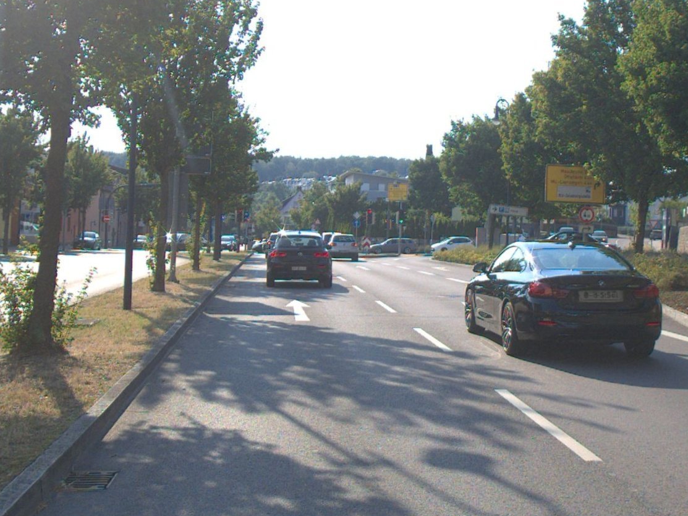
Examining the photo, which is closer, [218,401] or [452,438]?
[452,438]

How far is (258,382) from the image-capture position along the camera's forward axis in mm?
10077

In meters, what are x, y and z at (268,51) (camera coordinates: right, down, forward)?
(-1.67, -4.37, 22.07)

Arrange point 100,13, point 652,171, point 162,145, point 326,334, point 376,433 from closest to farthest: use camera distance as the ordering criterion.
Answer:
point 376,433 → point 100,13 → point 326,334 → point 162,145 → point 652,171

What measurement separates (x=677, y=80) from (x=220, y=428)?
15.1m

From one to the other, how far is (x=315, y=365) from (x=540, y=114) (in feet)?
74.9

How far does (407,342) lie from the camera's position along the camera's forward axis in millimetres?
13858

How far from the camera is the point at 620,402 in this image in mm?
9157

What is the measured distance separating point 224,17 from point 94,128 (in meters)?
8.25

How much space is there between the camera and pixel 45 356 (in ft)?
33.4

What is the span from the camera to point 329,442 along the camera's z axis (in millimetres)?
7319

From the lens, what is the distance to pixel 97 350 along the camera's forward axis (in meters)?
10.9

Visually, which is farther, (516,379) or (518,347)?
(518,347)

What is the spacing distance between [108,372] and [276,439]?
9.36 ft

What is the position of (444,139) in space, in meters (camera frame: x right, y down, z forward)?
(5.36, -5.98, 52.92)

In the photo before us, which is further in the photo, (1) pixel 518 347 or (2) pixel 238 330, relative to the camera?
(2) pixel 238 330

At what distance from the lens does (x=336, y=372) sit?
10.8m

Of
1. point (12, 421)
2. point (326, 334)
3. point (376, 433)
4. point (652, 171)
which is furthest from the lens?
point (652, 171)

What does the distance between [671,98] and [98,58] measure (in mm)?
13658

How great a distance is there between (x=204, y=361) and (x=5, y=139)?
46602 millimetres

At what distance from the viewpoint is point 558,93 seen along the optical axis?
102 ft

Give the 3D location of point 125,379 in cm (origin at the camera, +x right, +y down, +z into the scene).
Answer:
(-202, 107, 928)

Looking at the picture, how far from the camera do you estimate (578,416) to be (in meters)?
8.52
